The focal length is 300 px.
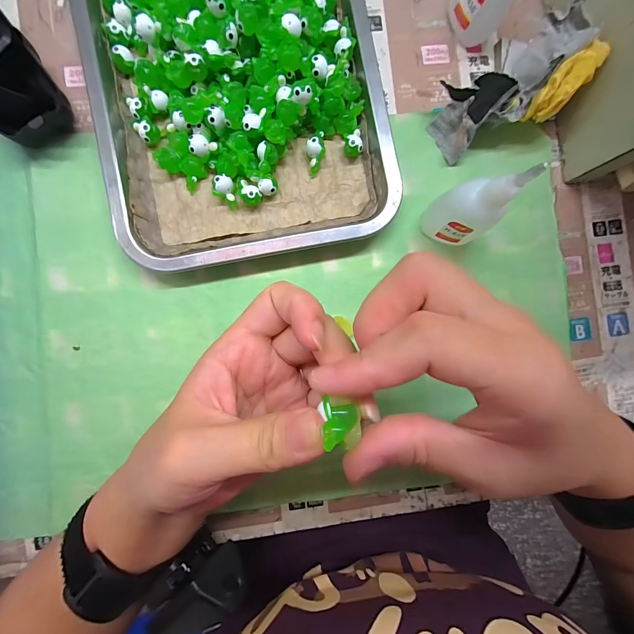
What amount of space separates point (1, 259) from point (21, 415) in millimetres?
118

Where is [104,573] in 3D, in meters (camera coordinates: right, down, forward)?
(-0.109, 0.131, 0.153)

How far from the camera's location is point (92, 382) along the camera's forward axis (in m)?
0.229

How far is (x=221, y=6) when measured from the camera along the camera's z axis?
0.636 feet

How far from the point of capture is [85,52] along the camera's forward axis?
21.0 cm

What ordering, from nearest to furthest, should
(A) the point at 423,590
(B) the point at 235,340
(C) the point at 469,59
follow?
(B) the point at 235,340
(A) the point at 423,590
(C) the point at 469,59

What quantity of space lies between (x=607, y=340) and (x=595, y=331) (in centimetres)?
1.3

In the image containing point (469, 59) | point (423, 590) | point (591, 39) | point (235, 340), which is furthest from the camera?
point (469, 59)

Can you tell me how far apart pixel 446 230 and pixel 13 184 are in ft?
1.081

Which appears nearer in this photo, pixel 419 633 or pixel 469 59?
pixel 419 633

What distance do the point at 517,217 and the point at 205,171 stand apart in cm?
25.6

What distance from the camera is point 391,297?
103 mm

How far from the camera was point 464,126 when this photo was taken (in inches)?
8.97

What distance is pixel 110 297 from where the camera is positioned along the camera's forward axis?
22.9cm

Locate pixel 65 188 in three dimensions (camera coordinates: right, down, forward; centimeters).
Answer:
(-19.1, -9.7, 22.7)

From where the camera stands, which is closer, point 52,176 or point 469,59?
point 52,176

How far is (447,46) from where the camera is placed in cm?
25.2

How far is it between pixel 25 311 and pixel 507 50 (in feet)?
1.426

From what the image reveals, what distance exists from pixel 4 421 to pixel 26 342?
6.1 cm

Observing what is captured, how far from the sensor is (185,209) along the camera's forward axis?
23.3cm

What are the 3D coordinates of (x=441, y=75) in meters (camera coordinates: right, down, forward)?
(0.105, -0.203, 0.252)

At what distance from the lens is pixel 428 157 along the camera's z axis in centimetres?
25.0

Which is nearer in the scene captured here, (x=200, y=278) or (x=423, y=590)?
(x=423, y=590)
